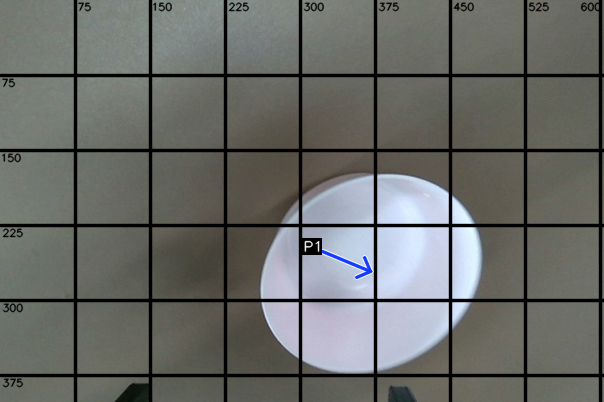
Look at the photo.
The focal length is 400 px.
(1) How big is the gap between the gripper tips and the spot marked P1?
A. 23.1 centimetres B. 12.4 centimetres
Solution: B
